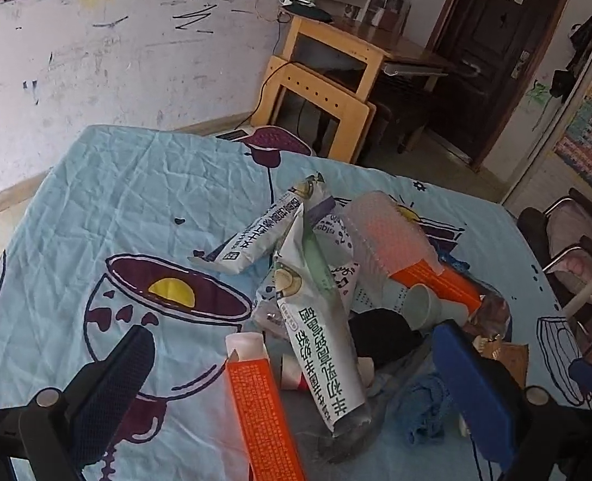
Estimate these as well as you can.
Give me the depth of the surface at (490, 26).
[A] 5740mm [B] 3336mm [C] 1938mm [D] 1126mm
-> [C] 1938mm
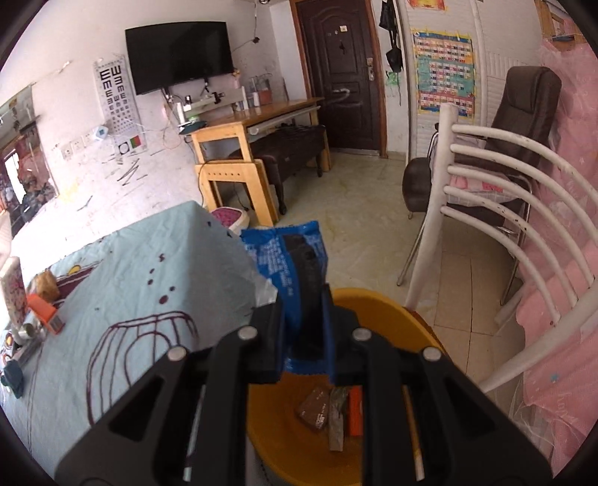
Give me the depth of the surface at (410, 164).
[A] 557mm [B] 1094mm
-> [B] 1094mm
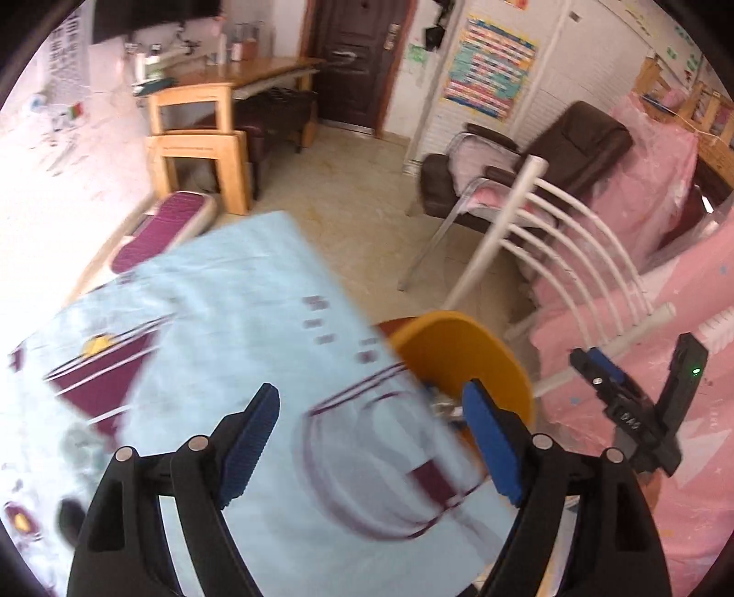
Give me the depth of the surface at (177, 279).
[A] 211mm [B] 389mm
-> [A] 211mm
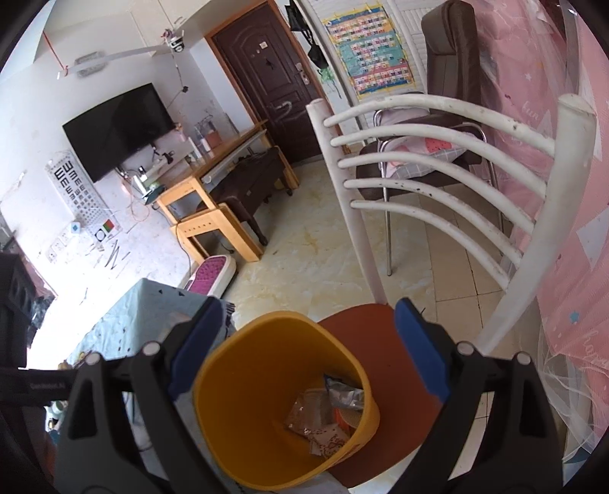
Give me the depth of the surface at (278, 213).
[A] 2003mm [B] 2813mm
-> [A] 2003mm
